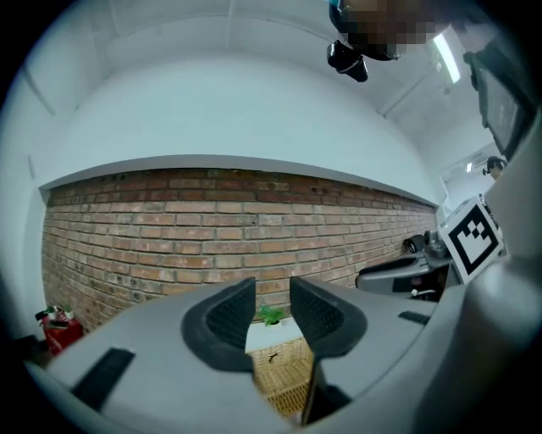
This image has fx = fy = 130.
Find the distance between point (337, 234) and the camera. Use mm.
659 millimeters.
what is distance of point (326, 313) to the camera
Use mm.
61 millimeters.
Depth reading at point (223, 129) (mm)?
470 millimeters.
